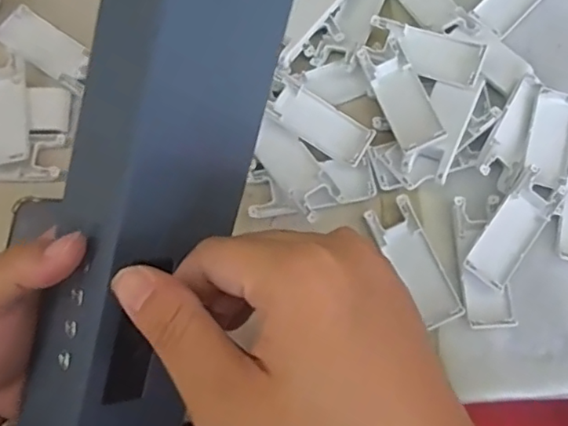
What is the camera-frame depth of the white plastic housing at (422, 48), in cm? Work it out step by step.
Edge pixels: (371, 23), (484, 53)
True size parallel to the image plane: about 10.0 cm
Size in the image = sqrt((484 - 371)^2 + (53 - 23)^2) = 117 px
Focal length: about 560 px
Distance from the camera = focal length * true size / size in the image = 560 * 10.0 / 117 = 47.9 cm
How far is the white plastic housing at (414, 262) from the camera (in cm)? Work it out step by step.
Edge pixels: (396, 197), (457, 317)
True size parallel to the image plane: about 10.8 cm
Size in the image = sqrt((457 - 396)^2 + (317 - 197)^2) = 135 px
Distance from the camera = focal length * true size / size in the image = 560 * 10.8 / 135 = 44.8 cm
